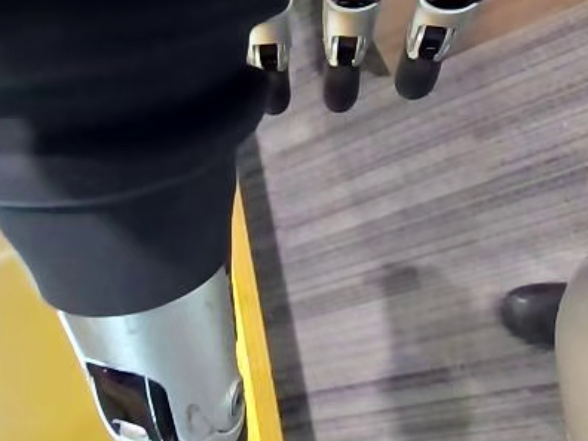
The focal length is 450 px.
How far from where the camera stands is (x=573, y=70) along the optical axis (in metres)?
0.59

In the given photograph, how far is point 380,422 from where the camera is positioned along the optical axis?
612 millimetres

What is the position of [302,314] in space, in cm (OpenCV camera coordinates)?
(1.2, 13.9, 68.6)

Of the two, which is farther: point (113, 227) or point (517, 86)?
point (517, 86)

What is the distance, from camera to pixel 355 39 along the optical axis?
16.5cm

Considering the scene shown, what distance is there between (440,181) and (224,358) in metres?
0.59

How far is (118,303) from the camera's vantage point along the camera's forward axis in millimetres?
73

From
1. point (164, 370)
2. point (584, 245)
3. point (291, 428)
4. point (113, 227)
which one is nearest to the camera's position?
point (113, 227)

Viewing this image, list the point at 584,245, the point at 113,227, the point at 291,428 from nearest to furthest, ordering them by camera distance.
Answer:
the point at 113,227 < the point at 584,245 < the point at 291,428

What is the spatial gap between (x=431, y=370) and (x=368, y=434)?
4.75 inches

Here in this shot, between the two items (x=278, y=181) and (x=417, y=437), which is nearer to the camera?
(x=417, y=437)

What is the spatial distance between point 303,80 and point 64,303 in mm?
730

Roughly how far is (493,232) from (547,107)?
0.573 feet

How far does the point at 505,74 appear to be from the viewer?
62.2cm

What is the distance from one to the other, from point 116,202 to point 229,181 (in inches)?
0.77

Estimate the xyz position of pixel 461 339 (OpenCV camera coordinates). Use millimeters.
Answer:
(211, 149, 589)

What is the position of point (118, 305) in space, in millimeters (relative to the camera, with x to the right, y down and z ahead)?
(-29, 14, 74)

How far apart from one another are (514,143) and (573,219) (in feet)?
0.39

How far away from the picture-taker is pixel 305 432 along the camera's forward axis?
653 mm

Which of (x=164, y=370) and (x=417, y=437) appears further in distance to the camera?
(x=417, y=437)

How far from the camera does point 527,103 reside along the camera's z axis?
1.981ft

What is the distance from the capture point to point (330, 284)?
675 millimetres

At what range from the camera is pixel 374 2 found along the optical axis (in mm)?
151
